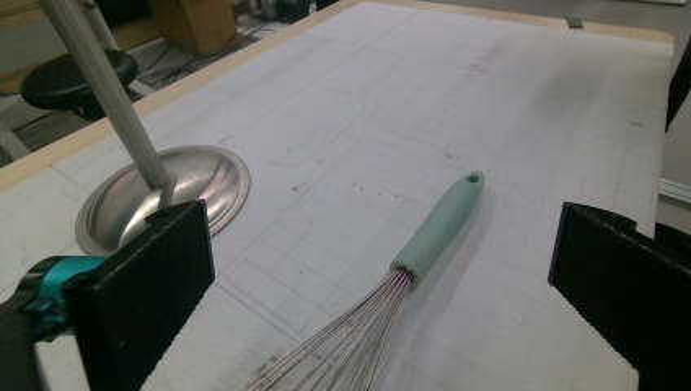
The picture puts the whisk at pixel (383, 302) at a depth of 0.23 m.
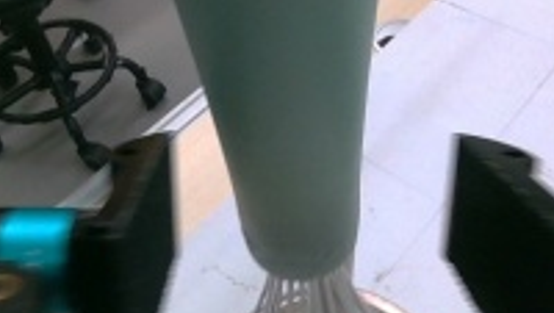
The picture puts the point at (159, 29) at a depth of 1.60 m.
